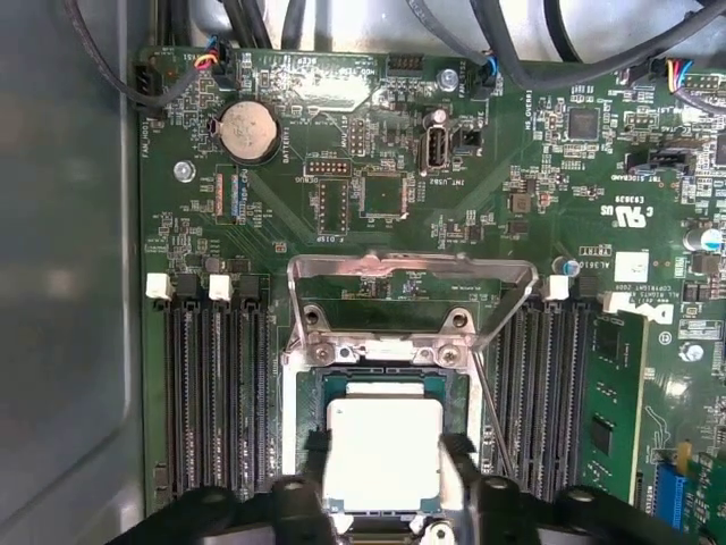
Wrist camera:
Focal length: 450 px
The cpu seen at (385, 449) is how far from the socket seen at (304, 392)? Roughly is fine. 4 centimetres
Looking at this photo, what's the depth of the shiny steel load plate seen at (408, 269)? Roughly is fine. 17 centimetres
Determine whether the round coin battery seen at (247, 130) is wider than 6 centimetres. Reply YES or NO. NO
